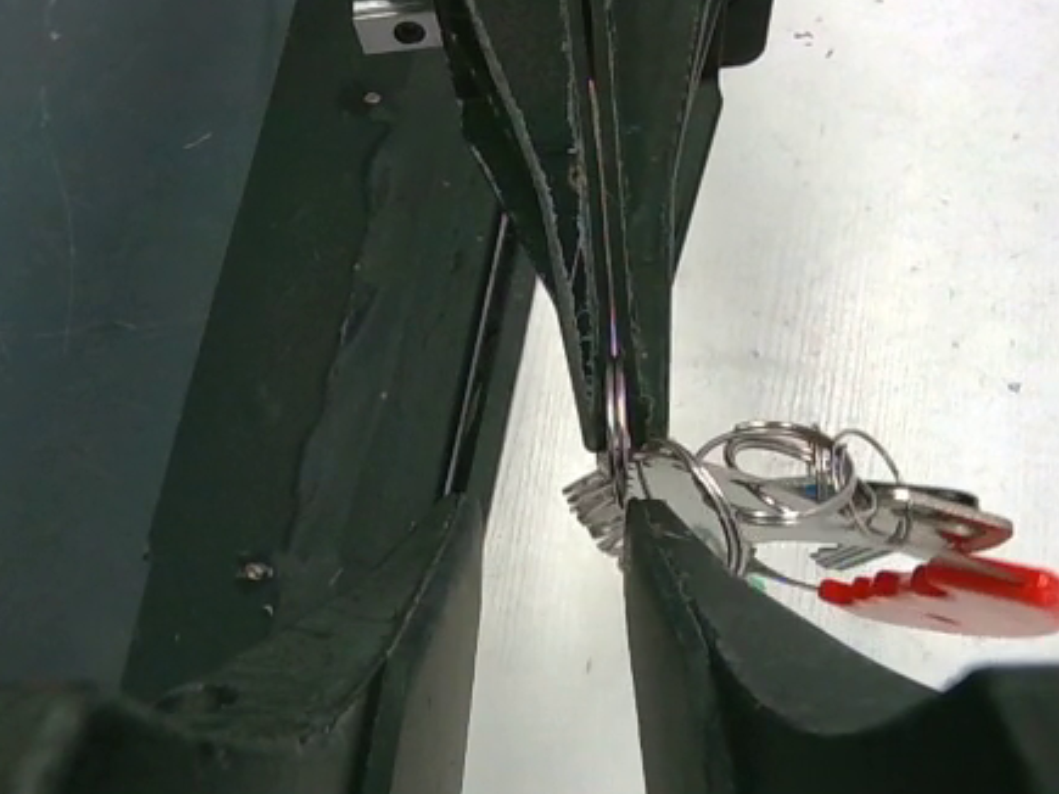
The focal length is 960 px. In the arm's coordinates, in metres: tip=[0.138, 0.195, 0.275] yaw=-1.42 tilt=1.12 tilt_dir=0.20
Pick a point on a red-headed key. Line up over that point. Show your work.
Red-headed key: at (979, 597)
Spot straight below the gripper: (620, 598)
Offset right in the image: about 0.071 m
Offset up in the image: about -0.012 m
Image right, in the arm's axes = (cos(yaw), sin(yaw)) = (cos(-1.42), sin(-1.42)) = (0.150, -0.989)
Image up, in the arm's axes = (-sin(yaw), cos(yaw)) = (0.989, 0.150)
Move = offset right * image right + offset up * image up = 0.071 * (0.150, -0.989) + (-0.012) * (0.989, 0.150) = (-0.001, -0.072) m
New position = tip + move = (0.138, 0.195) + (-0.001, -0.072) = (0.137, 0.123) m
Length of the move = sqrt((-0.001)^2 + (-0.072)^2) = 0.072 m
Already lined up (within 0.02 m)? 0.072 >= 0.02, so no
